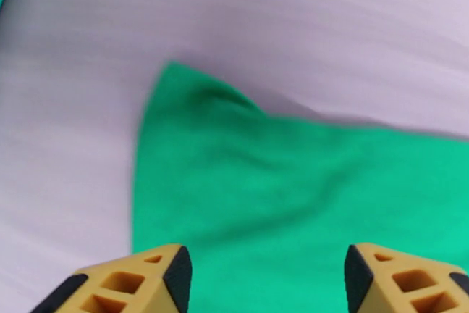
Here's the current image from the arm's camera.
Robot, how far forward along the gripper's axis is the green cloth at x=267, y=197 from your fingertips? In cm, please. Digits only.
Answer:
6.4
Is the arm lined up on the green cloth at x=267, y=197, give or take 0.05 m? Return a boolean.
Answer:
true
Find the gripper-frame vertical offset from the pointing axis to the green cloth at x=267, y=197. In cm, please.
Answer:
down 2.5
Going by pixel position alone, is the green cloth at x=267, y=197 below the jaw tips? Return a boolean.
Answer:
false
